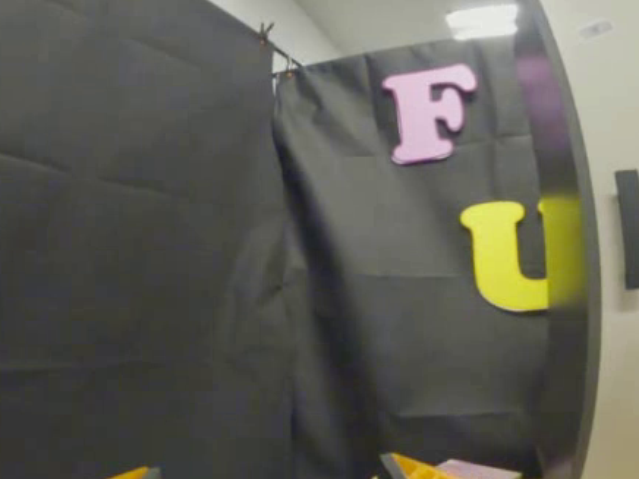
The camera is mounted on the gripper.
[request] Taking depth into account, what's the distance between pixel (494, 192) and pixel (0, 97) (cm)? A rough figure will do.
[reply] That's roughly 121 centimeters.
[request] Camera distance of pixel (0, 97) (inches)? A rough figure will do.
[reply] Roughly 25 inches from the viewpoint.
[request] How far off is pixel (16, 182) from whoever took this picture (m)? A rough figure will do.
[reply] Around 0.66 meters.
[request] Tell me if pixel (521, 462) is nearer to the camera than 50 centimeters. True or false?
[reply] false
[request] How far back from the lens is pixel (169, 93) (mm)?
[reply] It's 1055 millimeters away.
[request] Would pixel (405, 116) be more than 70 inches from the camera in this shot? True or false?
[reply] false
